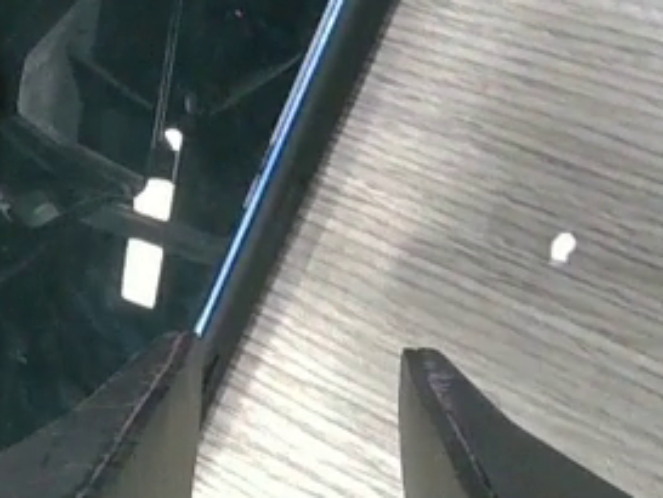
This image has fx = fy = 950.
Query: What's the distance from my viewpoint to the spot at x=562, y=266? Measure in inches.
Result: The spot at x=562, y=266 sits about 6.0 in away.
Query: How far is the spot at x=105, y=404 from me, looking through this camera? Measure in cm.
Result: It's roughly 11.3 cm from the lens.
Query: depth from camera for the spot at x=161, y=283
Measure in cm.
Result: The spot at x=161, y=283 sits about 17.9 cm away.
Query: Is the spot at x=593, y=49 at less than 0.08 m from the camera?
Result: No
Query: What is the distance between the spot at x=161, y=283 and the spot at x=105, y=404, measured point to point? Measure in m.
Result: Best guess: 0.067 m.
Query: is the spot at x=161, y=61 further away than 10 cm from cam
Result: Yes
